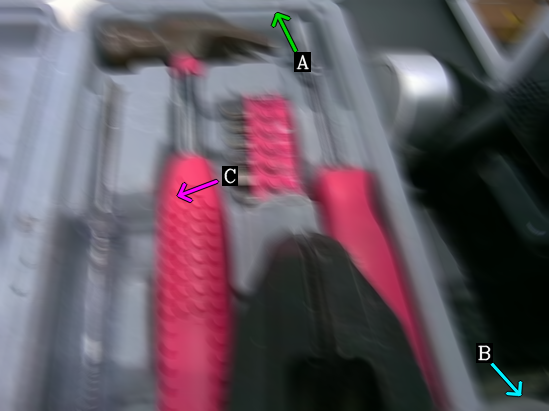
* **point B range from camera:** 178 mm
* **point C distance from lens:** 111 mm
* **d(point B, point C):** 190 mm
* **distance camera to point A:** 157 mm
